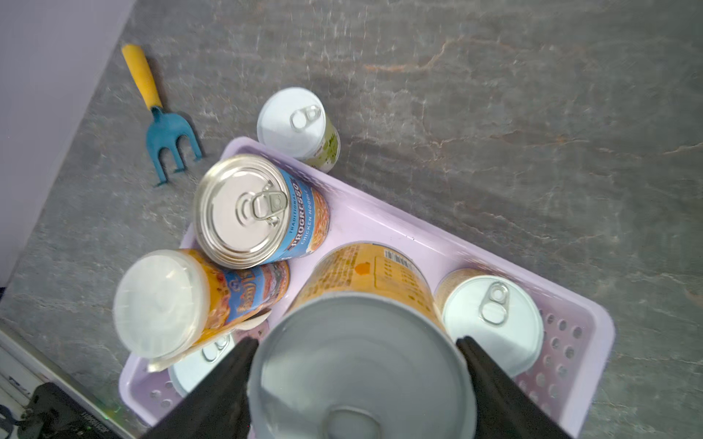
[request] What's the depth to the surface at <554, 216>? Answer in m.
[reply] 0.258 m.
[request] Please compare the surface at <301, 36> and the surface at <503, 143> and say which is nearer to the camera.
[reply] The surface at <503, 143>.
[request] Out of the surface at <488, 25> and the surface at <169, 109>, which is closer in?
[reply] The surface at <488, 25>.
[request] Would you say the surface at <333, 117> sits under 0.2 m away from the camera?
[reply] No.
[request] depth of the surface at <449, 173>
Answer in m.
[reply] 0.281 m.
